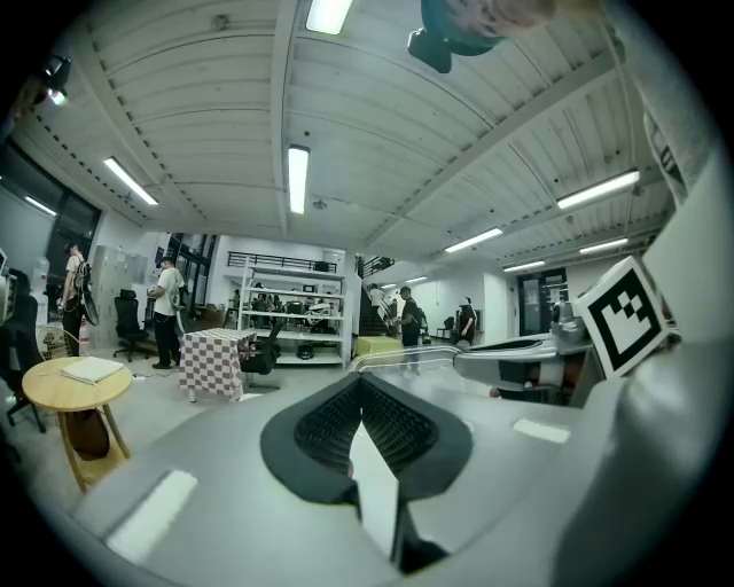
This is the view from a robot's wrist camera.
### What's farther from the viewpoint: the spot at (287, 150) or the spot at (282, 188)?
the spot at (282, 188)

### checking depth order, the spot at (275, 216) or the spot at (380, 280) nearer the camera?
the spot at (275, 216)

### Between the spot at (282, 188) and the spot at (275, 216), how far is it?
~125 centimeters

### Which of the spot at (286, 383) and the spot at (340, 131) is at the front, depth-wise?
the spot at (340, 131)

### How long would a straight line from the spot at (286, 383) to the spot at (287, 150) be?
~309 centimeters

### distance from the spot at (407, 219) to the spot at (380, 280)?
~348 centimeters

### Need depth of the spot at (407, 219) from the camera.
~304 centimeters

